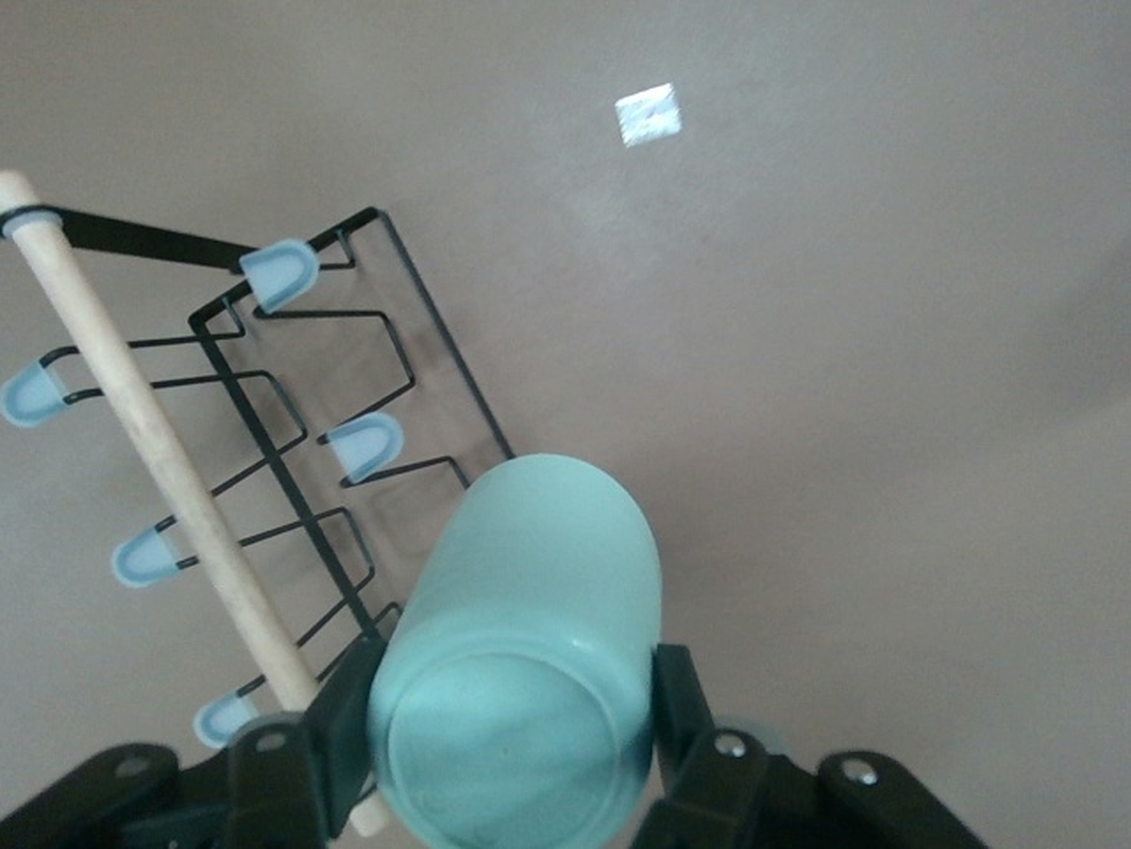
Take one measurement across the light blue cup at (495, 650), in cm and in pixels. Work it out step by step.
Actual size ≈ 5.0 cm
Edge pixels: (391, 644), (650, 661)
Apparent size = √((650 − 391)² + (661 − 644)²) = 260 px
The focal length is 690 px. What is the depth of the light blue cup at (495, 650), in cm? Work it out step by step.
Distance from the camera = focal length × actual size / apparent size = 690 × 5.0 / 260 = 13.3 cm
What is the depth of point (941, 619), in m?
0.381
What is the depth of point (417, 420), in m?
0.396
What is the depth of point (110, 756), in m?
0.107
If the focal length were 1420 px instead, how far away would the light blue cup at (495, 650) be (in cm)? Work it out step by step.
Distance from the camera = focal length × actual size / apparent size = 1420 × 5.0 / 260 = 27.3 cm
